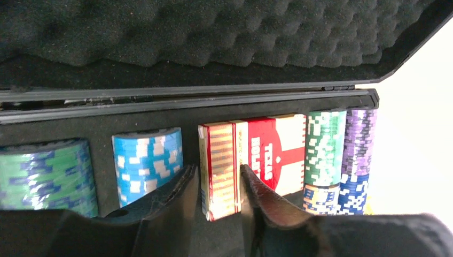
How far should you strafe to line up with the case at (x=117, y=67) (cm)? left: 5.3
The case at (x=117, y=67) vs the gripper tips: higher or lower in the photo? higher
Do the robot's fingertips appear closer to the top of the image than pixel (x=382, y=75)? no
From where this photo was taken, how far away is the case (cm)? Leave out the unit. 12.4
